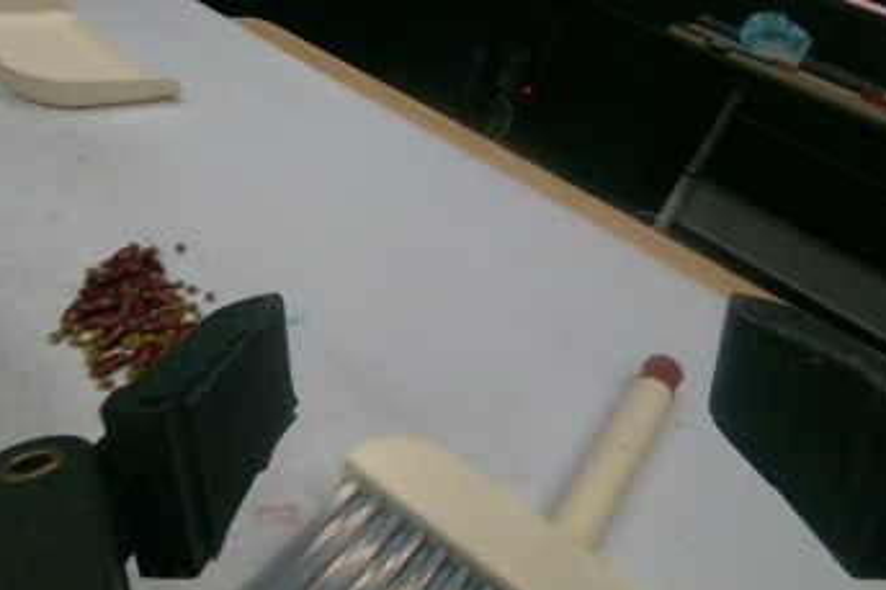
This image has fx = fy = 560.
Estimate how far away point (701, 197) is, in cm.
160.5
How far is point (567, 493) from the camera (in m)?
0.237
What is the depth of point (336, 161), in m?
0.423
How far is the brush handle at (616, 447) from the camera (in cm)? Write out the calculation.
Actual size ≈ 2.0 cm
Opposite edges: (599, 438), (640, 459)
Size in the image = √((640 − 599)² + (459 − 438)²) = 46 px
Depth = focal length × actual size / size in the image = 560 × 2.0 / 46 = 24.3 cm
